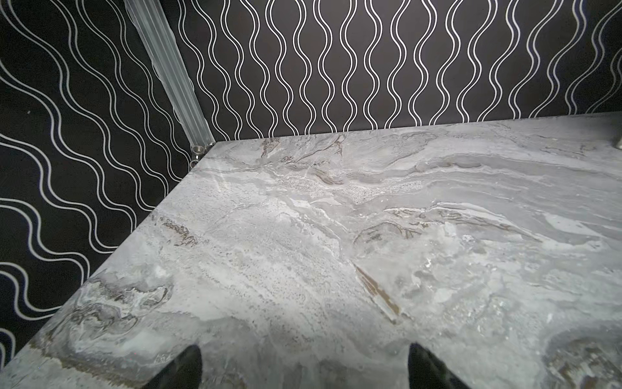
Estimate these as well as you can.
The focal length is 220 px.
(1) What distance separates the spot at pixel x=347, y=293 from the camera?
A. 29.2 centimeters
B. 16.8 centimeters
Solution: B
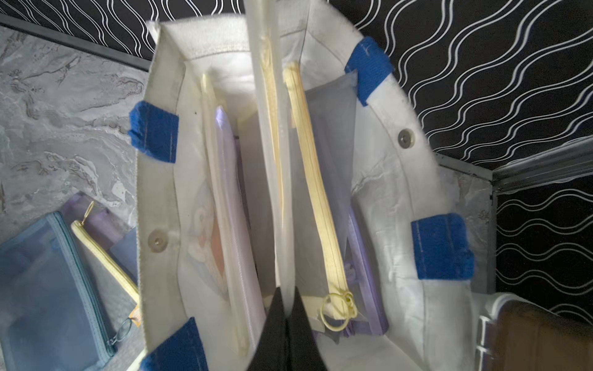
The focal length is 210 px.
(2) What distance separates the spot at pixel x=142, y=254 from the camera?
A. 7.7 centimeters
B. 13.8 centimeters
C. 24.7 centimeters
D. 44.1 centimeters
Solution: B
